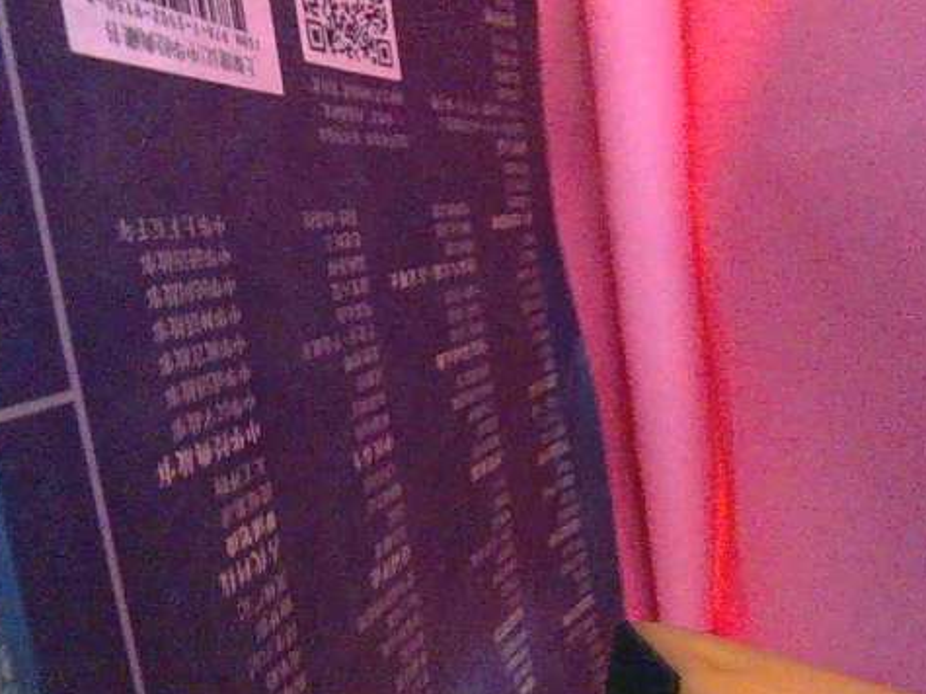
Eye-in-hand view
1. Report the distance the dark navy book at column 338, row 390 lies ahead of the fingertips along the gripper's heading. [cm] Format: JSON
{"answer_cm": 1.2}
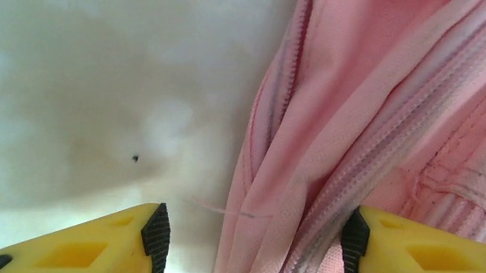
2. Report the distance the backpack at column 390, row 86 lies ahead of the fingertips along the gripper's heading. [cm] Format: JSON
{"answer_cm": 1.3}
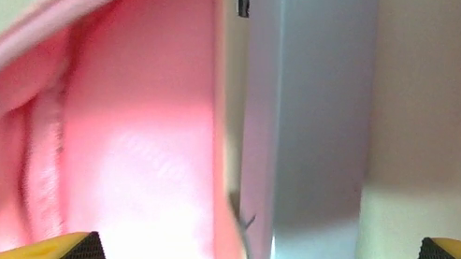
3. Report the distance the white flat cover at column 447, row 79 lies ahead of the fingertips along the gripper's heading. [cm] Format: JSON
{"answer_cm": 5.7}
